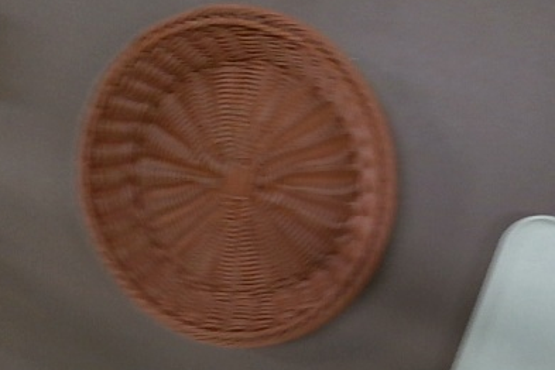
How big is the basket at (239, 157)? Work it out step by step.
Real size ≈ 28.9 cm
Edges: (237, 7), (237, 346)
Apparent size = 346 − 7 = 339 px
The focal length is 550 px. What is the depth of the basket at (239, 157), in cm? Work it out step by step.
Distance from the camera = focal length × real size ÷ apparent size = 550 × 28.9 ÷ 339 = 46.9 cm
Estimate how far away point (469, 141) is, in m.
0.481
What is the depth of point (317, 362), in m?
0.540
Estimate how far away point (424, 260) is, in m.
0.504
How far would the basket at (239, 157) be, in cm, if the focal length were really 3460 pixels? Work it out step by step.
Distance from the camera = focal length × real size ÷ apparent size = 3460 × 28.9 ÷ 339 = 295.0 cm
